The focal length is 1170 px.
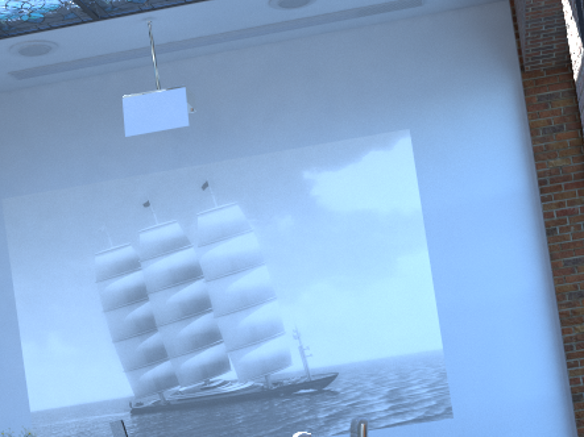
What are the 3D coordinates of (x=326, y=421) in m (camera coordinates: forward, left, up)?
(9.31, -0.27, -1.64)

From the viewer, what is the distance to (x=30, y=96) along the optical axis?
10085 mm

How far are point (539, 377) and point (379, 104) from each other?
8.37ft

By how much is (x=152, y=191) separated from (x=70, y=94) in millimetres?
1091

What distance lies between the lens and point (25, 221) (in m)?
9.94

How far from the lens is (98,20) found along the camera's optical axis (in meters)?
8.75

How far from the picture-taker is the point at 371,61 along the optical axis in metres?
9.64

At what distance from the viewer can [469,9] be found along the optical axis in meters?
9.56

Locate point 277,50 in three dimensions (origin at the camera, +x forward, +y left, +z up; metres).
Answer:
(9.78, 0.11, 1.36)

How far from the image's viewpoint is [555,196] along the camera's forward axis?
30.0 ft

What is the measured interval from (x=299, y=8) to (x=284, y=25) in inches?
13.3

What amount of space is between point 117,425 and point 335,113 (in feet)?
14.9

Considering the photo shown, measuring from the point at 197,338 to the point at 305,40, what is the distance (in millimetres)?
2599

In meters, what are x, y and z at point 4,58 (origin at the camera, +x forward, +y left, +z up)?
(9.28, 2.20, 1.21)

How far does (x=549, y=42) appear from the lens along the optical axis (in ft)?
29.2

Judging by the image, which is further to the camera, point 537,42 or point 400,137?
point 400,137

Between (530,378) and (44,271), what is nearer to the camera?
(530,378)

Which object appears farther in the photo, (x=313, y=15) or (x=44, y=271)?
(x=44, y=271)

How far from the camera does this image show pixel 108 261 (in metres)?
9.78

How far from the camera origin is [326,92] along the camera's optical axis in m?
9.67

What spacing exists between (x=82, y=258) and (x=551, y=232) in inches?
151
